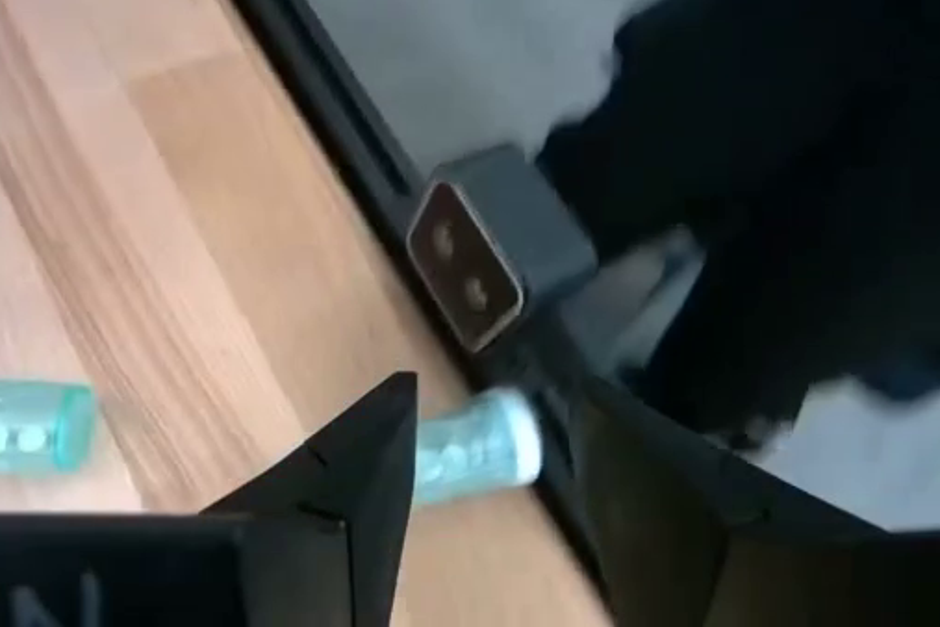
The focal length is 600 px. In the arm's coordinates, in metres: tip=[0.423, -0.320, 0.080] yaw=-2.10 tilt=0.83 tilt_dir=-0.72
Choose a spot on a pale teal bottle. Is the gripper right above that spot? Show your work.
Pale teal bottle: at (475, 446)
Going straight down, the gripper lands at: (436, 465)
Gap right in the picture ≈ 0.010 m
Gap up in the picture ≈ 0.006 m
Picture right, in the arm's axes = (cos(yaw), sin(yaw)) = (cos(-2.10), sin(-2.10)) = (-0.505, -0.863)
Picture up, in the arm's axes = (-sin(yaw), cos(yaw)) = (0.863, -0.505)
Move = gap right × picture right + gap up × picture up = 0.010 × (-0.505, -0.863) + 0.006 × (0.863, -0.505) = (0.000, -0.012) m
Goal = tip + move = (0.423, -0.320) + (0.000, -0.012) = (0.423, -0.332) m
Length of the move = √(0.000² + (-0.012)²) = 0.012 m
Lined up (within 0.02 m)? 0.012 < 0.02, so yes
